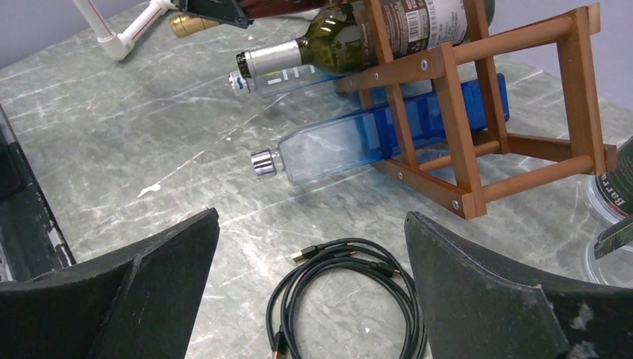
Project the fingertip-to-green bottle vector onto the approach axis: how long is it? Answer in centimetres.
26.8

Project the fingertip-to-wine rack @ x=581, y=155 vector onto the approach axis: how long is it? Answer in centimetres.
9.6

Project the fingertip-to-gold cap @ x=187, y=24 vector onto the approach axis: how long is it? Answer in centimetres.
36.0

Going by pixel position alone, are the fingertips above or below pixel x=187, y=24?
below

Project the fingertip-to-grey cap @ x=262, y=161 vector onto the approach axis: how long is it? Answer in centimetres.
16.9

